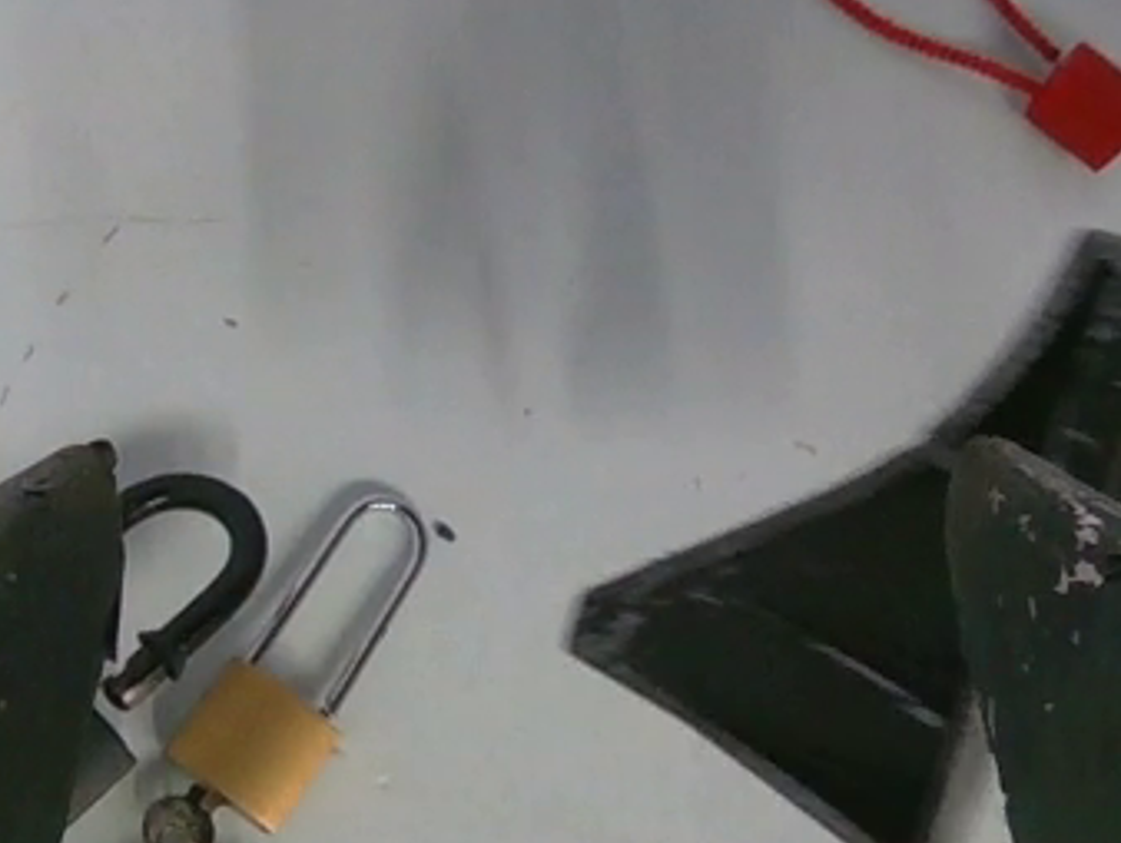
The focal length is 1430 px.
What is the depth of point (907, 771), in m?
0.221
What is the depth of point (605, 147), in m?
0.404
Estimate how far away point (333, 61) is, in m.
0.380
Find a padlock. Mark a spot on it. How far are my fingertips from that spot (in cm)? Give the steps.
Where the fingertips would meet: at (532, 487), depth ≈ 14.9 cm
Padlock: at (260, 735), depth ≈ 30.9 cm
Forward = object depth − fingertip depth = 30.9 − 14.9 = 16.0 cm
Right of the fingertips ≈ -6.1 cm
Down from the fingertips ≈ 7.5 cm
Total distance = √(forward² + right² + down²) = √(16.0² + (-6.1)² + 7.5²) = 18.7 cm
